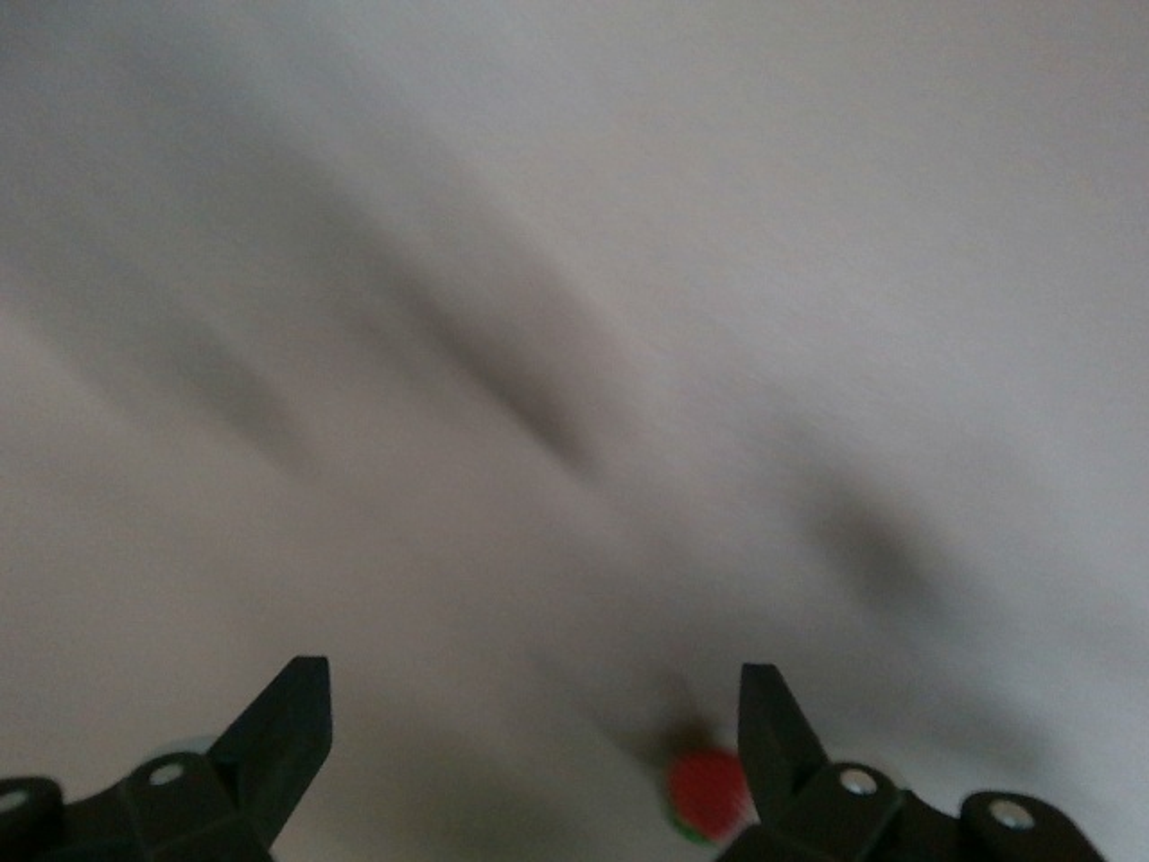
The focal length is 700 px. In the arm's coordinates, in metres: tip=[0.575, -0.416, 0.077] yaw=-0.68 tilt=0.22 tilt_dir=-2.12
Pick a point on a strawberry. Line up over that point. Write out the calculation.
Strawberry: at (708, 796)
Where the gripper would land: (542, 551)
Gap right in the picture ≈ 0.058 m
Gap up in the picture ≈ -0.096 m
Picture right, in the arm's axes = (cos(yaw), sin(yaw)) = (cos(-0.68), sin(-0.68)) = (0.778, -0.629)
Picture up, in the arm's axes = (-sin(yaw), cos(yaw)) = (0.629, 0.778)
Move = gap right · picture right + gap up · picture up = 0.058 · (0.778, -0.629) + (-0.096) · (0.629, 0.778) = (-0.015, -0.111) m
Goal = tip + move = (0.575, -0.416) + (-0.015, -0.111) = (0.560, -0.527) m
Length of the move = √((-0.015)² + (-0.111)²) = 0.112 m
Lined up already (within 0.02 m)? 0.112 ≥ 0.02, so no
